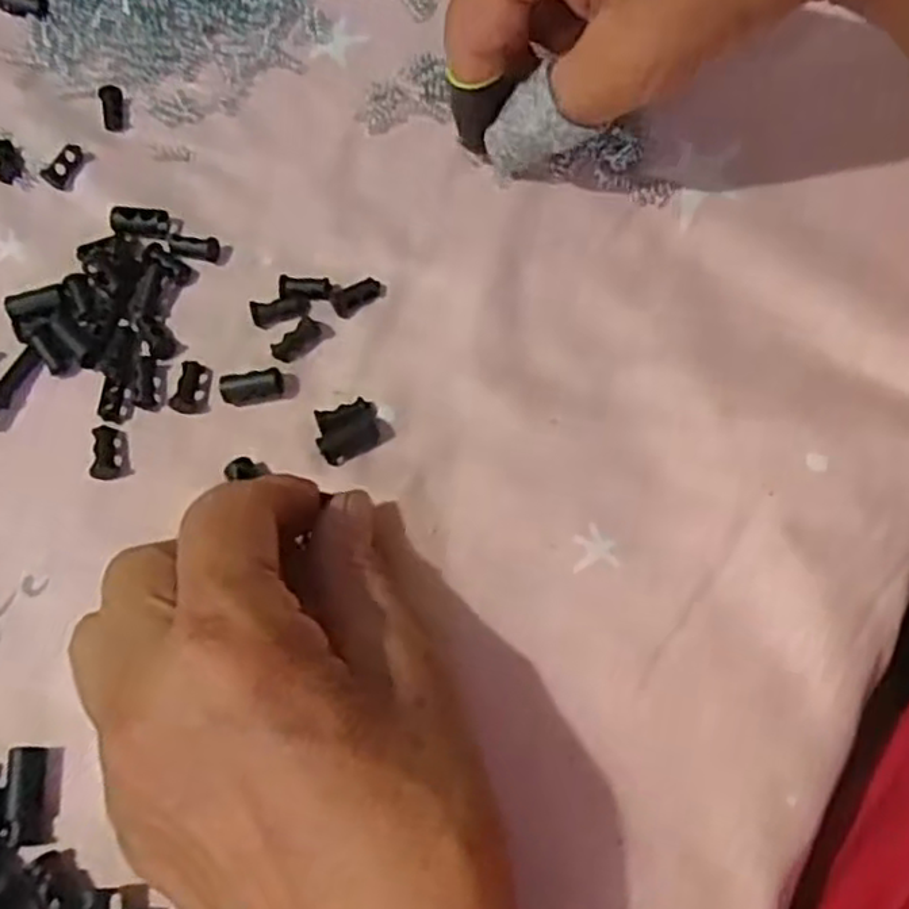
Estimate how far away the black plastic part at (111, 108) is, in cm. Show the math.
Opposite edges: (108, 84), (118, 132)
Physical size: about 1.8 cm
Size in the image = sqrt((118 - 108)^2 + (132 - 84)^2) = 49 px
Focal length: about 860 px
Depth = focal length * physical size / size in the image = 860 * 1.8 / 49 = 31.6 cm
